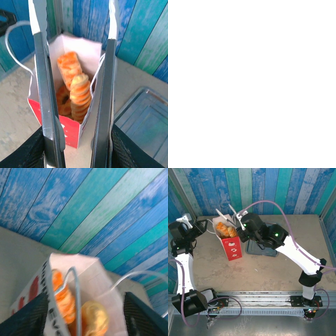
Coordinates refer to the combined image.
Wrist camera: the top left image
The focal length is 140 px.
I need the actual distance from the point at [9, 131] to the point at [38, 73], not the on-screen one.
A) 31.7 centimetres
B) 47.3 centimetres
-> B) 47.3 centimetres
I need the actual distance from the point at [40, 24] to the point at [45, 98], not the on-screen one.
A) 6.1 centimetres
B) 10.5 centimetres
-> A) 6.1 centimetres
I need the actual distance from the point at [108, 18] to the point at [103, 32], not the on-screen one.
A) 10.6 centimetres
B) 7.5 centimetres
C) 3.8 centimetres
D) 5.3 centimetres
-> B) 7.5 centimetres
Camera distance of the point at [38, 73]?
A) 9.2 centimetres
B) 19.4 centimetres
C) 40.9 centimetres
-> A) 9.2 centimetres
how far away is the point at [9, 131] from the camera in this shot
A) 14.2 centimetres
B) 25.8 centimetres
C) 46.6 centimetres
D) 7.9 centimetres
-> C) 46.6 centimetres
